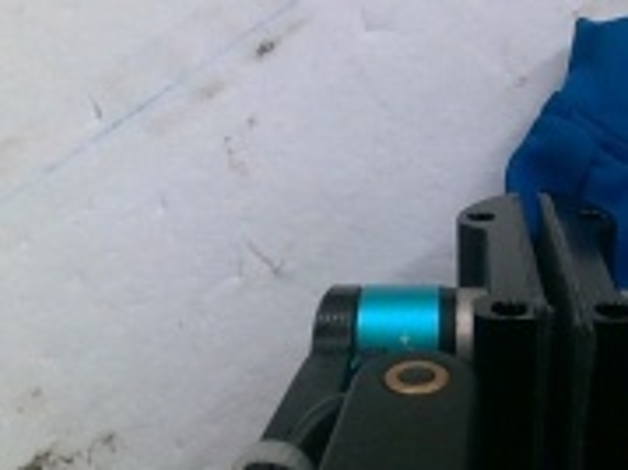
The point at (352, 271) sits 117 mm from the camera.
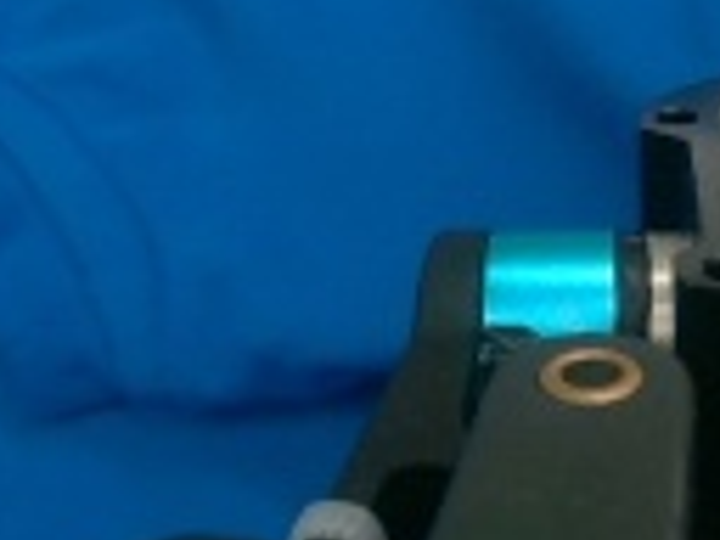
The point at (177, 250) sits 149 mm from the camera.
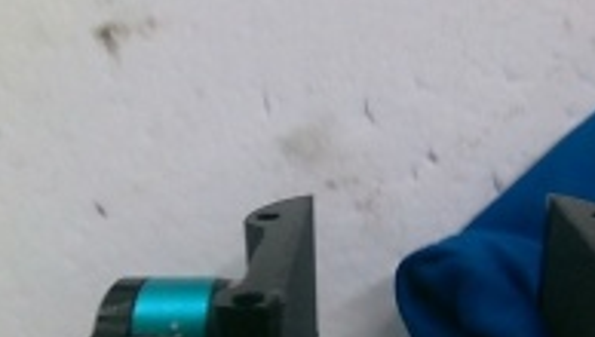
The point at (145, 166) sits 133 mm from the camera.
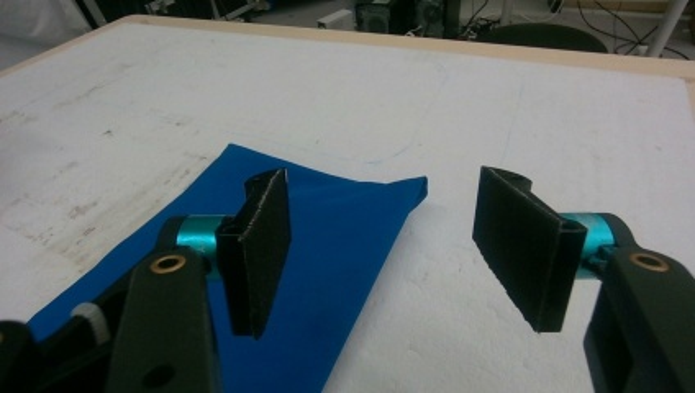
The point at (71, 334) sits 62 mm from the camera.
